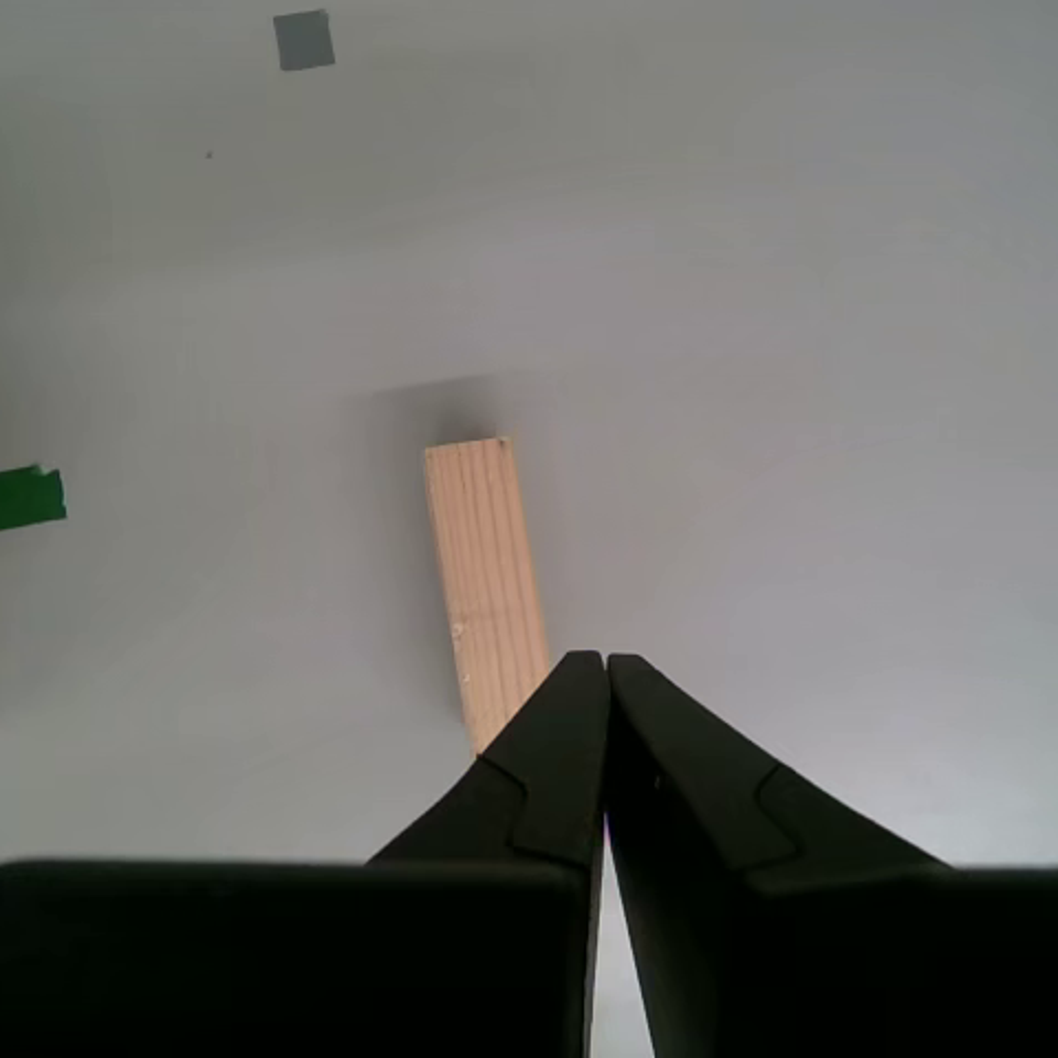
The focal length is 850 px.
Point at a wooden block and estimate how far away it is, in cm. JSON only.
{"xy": [472, 479], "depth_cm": 32.4}
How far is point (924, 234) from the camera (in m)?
0.400
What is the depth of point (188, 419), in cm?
38.1
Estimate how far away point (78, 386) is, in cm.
37.9
